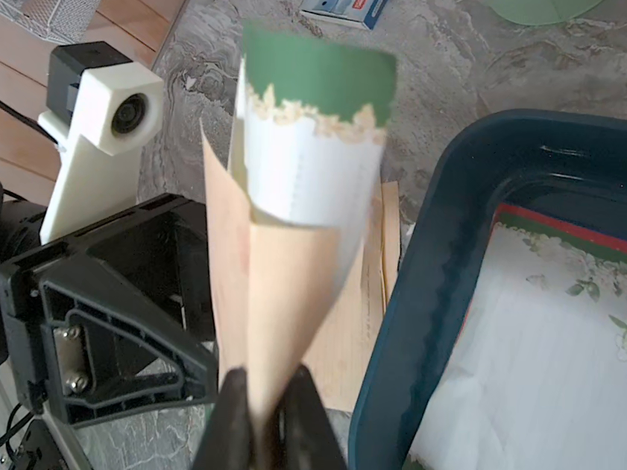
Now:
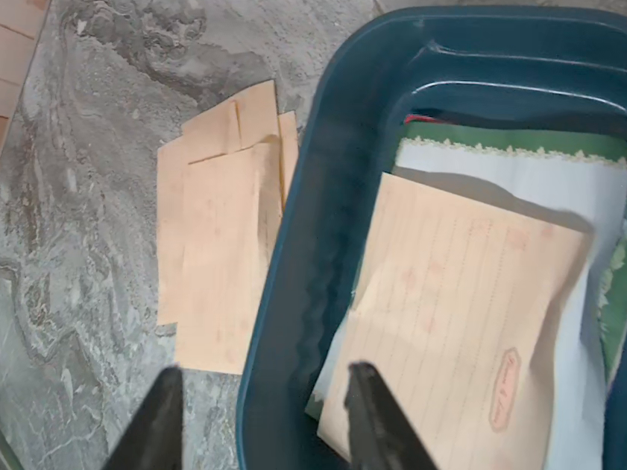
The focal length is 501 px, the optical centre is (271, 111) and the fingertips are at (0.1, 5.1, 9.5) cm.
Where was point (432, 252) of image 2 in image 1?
[530, 323]
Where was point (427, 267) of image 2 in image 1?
[525, 335]
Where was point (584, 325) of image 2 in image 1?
out of view
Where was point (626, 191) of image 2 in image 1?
out of view
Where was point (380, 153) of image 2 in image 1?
[481, 228]
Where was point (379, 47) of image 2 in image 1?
[491, 140]
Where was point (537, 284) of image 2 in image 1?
[626, 359]
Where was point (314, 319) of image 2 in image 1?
[418, 367]
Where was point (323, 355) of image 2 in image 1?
[421, 397]
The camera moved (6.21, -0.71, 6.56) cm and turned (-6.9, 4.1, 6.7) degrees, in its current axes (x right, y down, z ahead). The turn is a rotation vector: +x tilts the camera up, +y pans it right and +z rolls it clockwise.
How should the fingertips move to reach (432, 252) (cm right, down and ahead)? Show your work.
Same point in image 1: (530, 323)
Lens distortion: small
Without the rotation = (530, 323) rotated by (6.9, -4.1, -6.7) degrees = (495, 222)
Shift in x = 495 - 432 = 63 px
Pixels from centre = 495 - 271 = 224 px
Depth = (focal length · move right - pixels from centre · move ahead) / shift = (501 · 6.21 - 224 · 6.56) / 63 = (3111.21 - 1469.44) / 63 = 1641.77 / 63 = 26.1 cm
Right of the camera ≈ 8.4 cm
Down from the camera ≈ 6.9 cm
From the fingertips = (right, down, depth) - fingertips = (8.4, 6.9, 26.1) - (0.1, 5.1, 9.5) = (8.3, 1.8, 16.6) cm
Would the fingertips close on that exact spot? no
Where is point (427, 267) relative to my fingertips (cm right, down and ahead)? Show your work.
Same point in image 1: (525, 335)
Lens distortion: small
Without the rotation = (525, 335) rotated by (6.9, -4.1, -6.7) degrees = (491, 234)
Shift in x = 491 - 427 = 64 px
Pixels from centre = 491 - 271 = 220 px
Depth = (focal length · move right - pixels from centre · move ahead) / shift = (501 · 6.21 - 220 · 6.56) / 64 = (3111.21 - 1443.2) / 64 = 1668.01 / 64 = 26.1 cm
Right of the camera ≈ 8.2 cm
Down from the camera ≈ 7.6 cm
From the fingertips = (right, down, depth) - fingertips = (8.2, 7.6, 26.1) - (0.1, 5.1, 9.5) = (8.1, 2.5, 16.6) cm
Would the fingertips close on that exact spot? no
